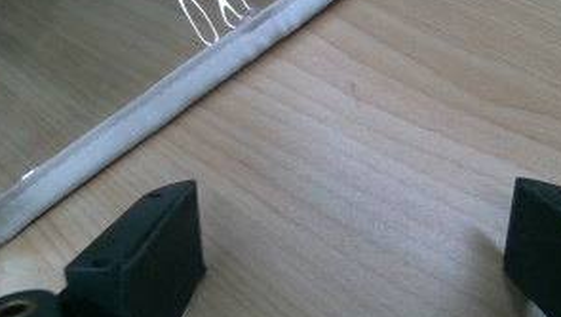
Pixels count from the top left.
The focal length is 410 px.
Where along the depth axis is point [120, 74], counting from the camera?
15.5 cm.
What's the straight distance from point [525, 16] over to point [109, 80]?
Around 15.8 cm.
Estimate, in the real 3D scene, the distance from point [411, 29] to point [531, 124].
roughly 5.6 cm
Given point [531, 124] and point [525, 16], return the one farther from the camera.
The farther one is point [525, 16].
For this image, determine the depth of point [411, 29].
I'd estimate 15.5 cm.
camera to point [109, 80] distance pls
About 15.5 cm from the camera.
